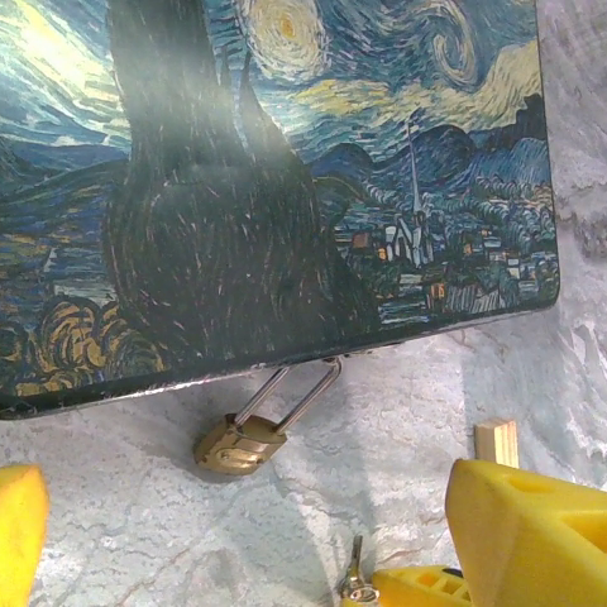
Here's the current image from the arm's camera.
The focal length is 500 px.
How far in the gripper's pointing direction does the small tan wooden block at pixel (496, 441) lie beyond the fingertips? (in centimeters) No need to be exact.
~18 centimeters
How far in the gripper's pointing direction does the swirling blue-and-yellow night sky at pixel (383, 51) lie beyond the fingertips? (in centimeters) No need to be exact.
~11 centimeters
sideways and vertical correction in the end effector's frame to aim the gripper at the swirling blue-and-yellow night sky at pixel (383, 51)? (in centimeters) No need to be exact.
right 4 centimeters, then up 8 centimeters
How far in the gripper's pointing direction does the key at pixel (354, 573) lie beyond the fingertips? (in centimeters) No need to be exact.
~10 centimeters
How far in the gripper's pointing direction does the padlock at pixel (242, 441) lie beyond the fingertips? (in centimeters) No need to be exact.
~8 centimeters
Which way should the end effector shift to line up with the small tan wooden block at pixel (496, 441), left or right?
right
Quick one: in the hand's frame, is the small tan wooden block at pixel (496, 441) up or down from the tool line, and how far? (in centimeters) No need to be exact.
down 15 centimeters
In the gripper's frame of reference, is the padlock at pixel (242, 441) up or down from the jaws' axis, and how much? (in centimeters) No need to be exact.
down 6 centimeters
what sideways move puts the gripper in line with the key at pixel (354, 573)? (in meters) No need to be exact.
right 0.06 meters
